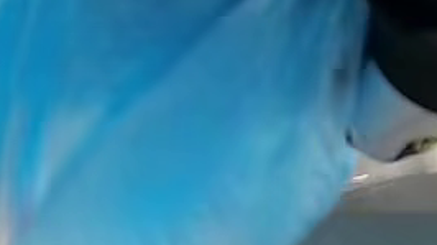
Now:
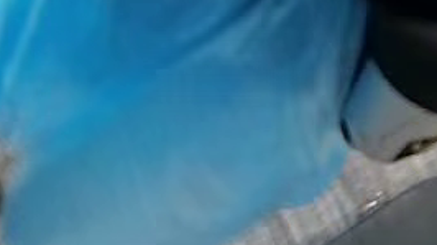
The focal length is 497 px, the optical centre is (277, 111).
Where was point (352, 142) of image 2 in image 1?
on the gripper
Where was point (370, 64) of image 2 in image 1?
on the gripper
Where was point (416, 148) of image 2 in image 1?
on the gripper
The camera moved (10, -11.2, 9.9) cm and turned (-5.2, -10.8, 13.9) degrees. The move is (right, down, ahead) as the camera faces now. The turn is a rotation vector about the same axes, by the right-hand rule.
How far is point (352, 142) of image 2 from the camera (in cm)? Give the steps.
In image 1: it moves with the camera, so can't triangulate
Depth by eye ≈ 10.5 cm
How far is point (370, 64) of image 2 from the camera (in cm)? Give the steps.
In image 1: it moves with the camera, so can't triangulate
Depth by eye ≈ 8.4 cm
